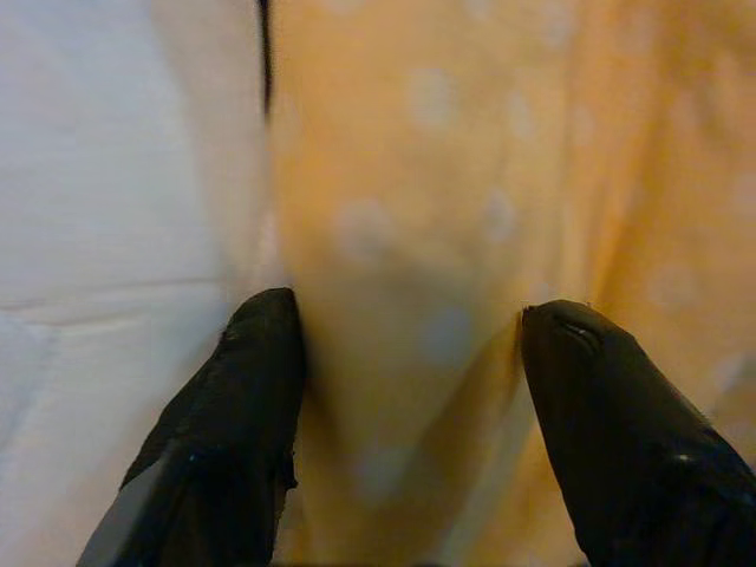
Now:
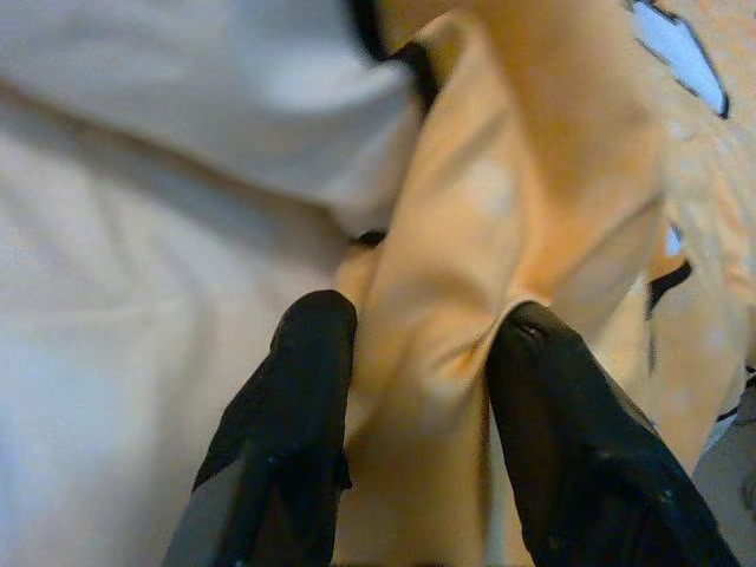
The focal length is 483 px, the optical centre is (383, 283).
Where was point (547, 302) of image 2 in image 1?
moved
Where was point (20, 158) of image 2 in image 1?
out of view
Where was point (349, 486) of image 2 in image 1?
on the gripper
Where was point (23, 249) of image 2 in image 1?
out of view
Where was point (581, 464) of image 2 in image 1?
on the gripper
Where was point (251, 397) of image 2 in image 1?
on the gripper
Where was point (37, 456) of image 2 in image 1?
out of view
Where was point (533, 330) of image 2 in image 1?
on the gripper
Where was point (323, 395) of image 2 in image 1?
on the gripper
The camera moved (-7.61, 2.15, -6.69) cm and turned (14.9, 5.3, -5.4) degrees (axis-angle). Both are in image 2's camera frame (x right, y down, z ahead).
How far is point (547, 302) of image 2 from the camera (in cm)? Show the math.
Match in image 1: it moved, so can't triangulate
Estimated depth ≈ 9.5 cm
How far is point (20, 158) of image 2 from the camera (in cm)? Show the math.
Match in image 1: out of view, so can't triangulate
Estimated depth ≈ 10.6 cm
